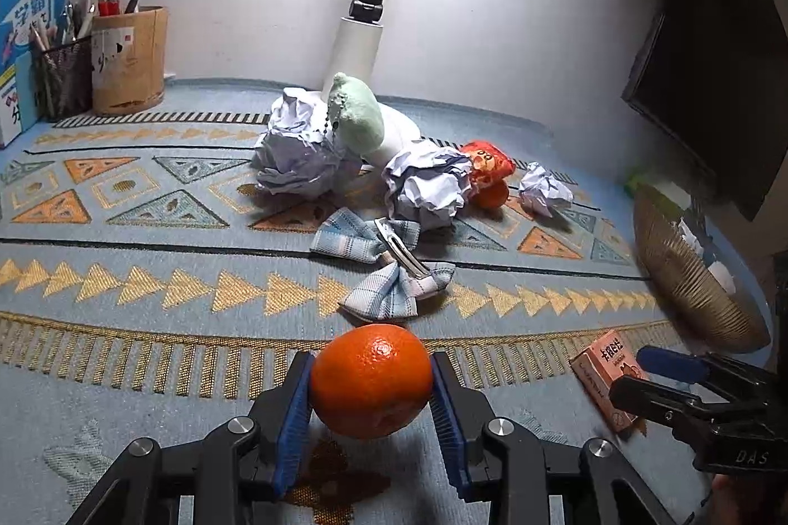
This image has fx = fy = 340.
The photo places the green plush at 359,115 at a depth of 179 mm.
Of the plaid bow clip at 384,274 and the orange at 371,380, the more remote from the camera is the plaid bow clip.
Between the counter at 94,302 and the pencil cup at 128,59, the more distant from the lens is the pencil cup.
